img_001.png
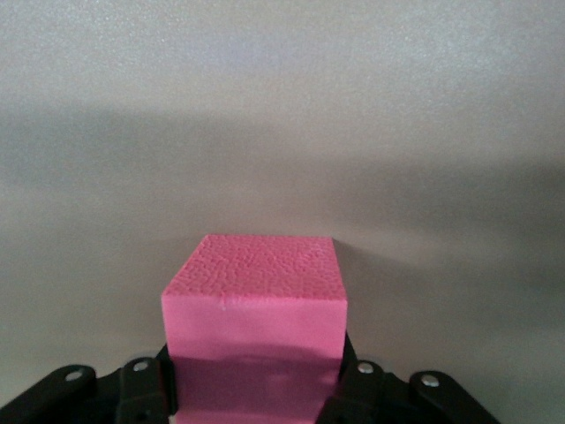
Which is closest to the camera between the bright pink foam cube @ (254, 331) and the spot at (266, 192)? The bright pink foam cube @ (254, 331).
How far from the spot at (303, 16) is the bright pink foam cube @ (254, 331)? Roughly 4.7 in.
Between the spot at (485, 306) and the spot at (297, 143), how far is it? Roughly 4.8 in.
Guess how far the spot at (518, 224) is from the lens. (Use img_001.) Roughly 6.1 in.
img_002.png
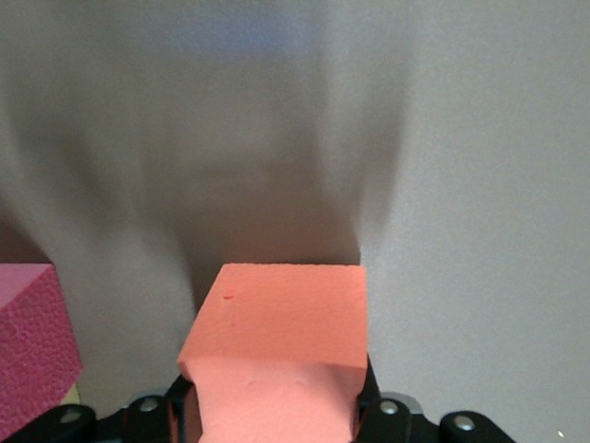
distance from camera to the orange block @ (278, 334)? Roughly 5.2 in.
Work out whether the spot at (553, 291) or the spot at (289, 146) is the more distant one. The spot at (553, 291).
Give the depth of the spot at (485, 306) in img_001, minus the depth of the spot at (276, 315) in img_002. 1.1 in.
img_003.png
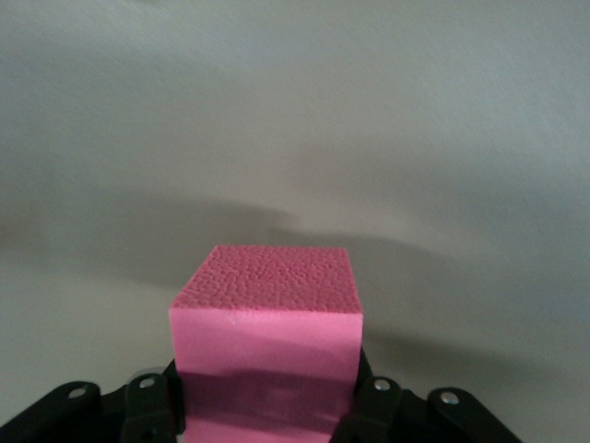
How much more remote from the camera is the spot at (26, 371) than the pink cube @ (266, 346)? Roughly 6.7 in.
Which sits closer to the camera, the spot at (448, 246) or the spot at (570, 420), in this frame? The spot at (448, 246).
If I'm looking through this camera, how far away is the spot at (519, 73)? Roughly 7.3 in.
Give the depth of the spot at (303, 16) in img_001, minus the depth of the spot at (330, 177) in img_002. -1.1 in.
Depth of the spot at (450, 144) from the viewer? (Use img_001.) Roughly 5.7 in.
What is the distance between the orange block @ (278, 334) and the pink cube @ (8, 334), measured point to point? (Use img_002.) Roughly 3.9 in.
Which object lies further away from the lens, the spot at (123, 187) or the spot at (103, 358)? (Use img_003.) The spot at (103, 358).
